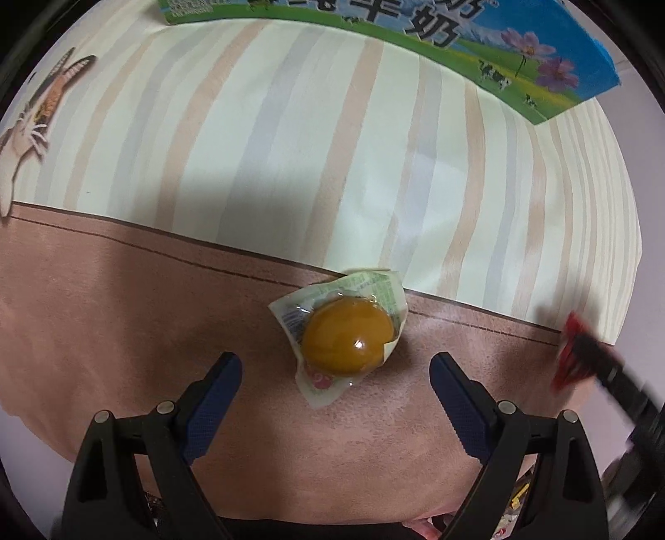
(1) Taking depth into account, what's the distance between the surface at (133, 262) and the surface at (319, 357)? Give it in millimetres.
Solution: My estimate is 112 mm.
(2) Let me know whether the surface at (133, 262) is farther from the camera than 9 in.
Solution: no
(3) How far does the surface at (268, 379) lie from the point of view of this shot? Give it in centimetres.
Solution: I'd say 12.9 cm.
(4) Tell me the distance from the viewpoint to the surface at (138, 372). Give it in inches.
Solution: I'd say 4.5 in.
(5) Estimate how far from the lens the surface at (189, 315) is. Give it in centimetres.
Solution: Somewhere near 11.6 cm.
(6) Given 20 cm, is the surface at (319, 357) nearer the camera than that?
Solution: yes
